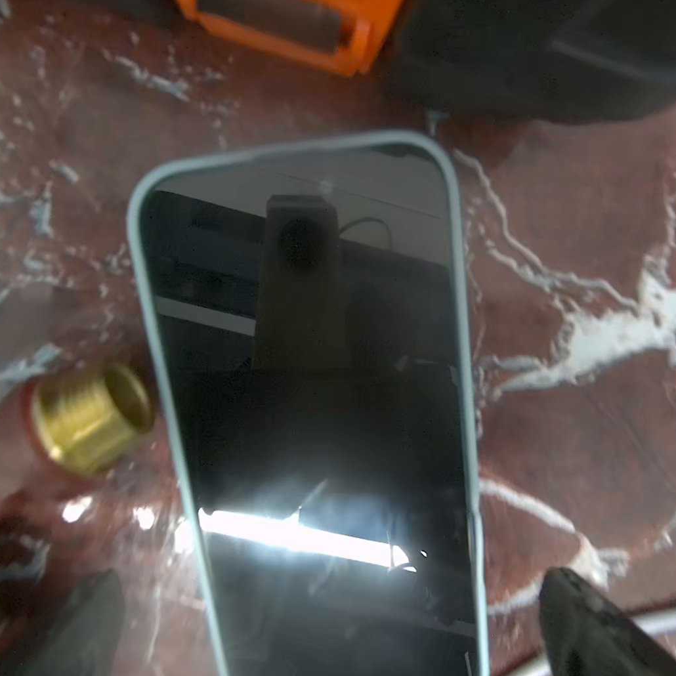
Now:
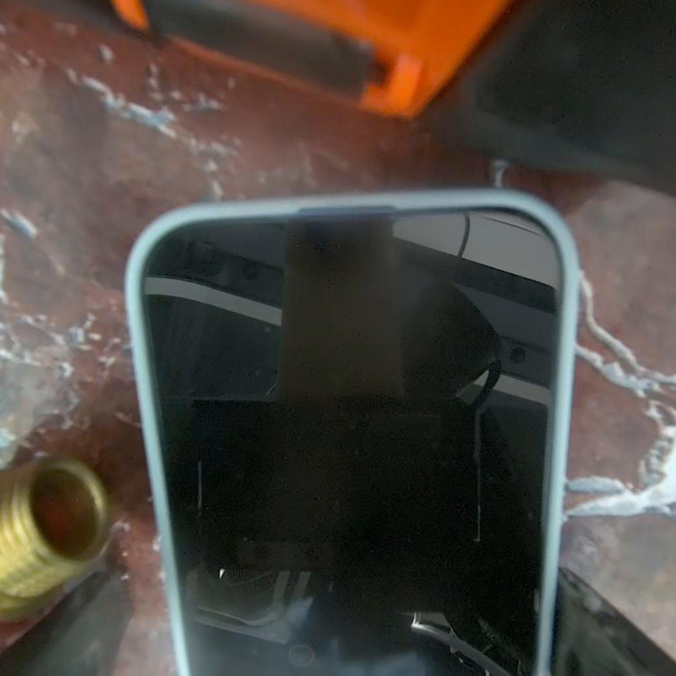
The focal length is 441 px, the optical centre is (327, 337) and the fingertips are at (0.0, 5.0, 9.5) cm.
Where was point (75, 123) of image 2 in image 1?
[110, 91]
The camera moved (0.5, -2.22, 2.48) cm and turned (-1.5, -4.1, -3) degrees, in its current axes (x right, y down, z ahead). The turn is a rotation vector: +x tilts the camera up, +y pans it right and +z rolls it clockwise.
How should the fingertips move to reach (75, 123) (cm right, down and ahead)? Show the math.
In image 1: (110, 91)
Lens distortion: small
Without the rotation = (110, 91) rotated by (1.5, 4.1, 3) degrees = (158, 73)
Shift in x = 158 - 75 = 83 px
Pixels from centre = 158 - 327 = -169 px
Depth = (focal length * move right - pixels from centre * move ahead) / shift = (441 * 0.5 - (-169) * 2.48) / 83 = (220.5 - (-419.12)) / 83 = 639.62 / 83 = 7.7 cm
Right of the camera ~ -4.4 cm
Down from the camera ~ -3.5 cm
Offset = (right, down, depth) - fingertips = (-4.4, -3.5, 7.7) - (0.0, 5.0, 9.5) = (-4.4, -8.5, -1.8) cm
If I closed now, would that point be between the fingertips? no
